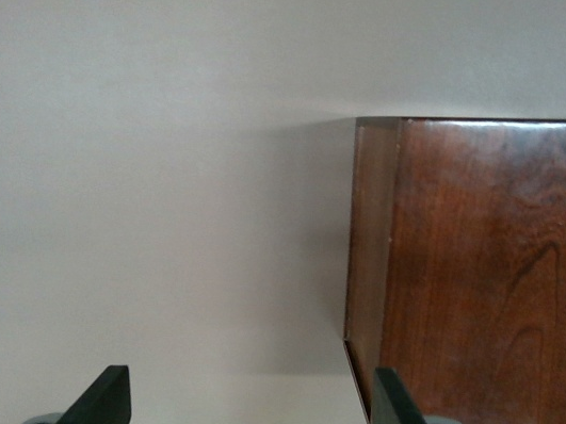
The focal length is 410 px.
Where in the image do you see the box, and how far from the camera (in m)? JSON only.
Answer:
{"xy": [498, 282], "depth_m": 0.405}

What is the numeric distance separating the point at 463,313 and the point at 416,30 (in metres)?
0.370

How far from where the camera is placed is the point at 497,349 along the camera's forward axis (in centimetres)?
42.1

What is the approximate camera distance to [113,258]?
2.019 feet

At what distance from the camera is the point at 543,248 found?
0.398m

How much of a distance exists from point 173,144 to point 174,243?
14.5 centimetres

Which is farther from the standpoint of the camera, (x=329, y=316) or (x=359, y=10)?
(x=329, y=316)

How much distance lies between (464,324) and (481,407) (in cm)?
10.4

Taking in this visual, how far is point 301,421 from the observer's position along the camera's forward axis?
682 mm

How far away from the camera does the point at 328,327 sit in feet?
2.114

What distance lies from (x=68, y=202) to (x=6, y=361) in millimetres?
297

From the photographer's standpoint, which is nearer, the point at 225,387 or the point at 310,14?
the point at 310,14

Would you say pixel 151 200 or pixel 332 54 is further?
pixel 151 200

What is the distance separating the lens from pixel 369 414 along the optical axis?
0.460 metres

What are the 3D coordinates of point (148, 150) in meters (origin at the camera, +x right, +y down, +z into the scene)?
(-0.189, -0.086, 0.583)

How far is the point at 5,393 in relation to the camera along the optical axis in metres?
0.662

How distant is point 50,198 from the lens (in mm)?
595

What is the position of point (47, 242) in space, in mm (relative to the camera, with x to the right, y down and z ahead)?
(-353, 46, 609)
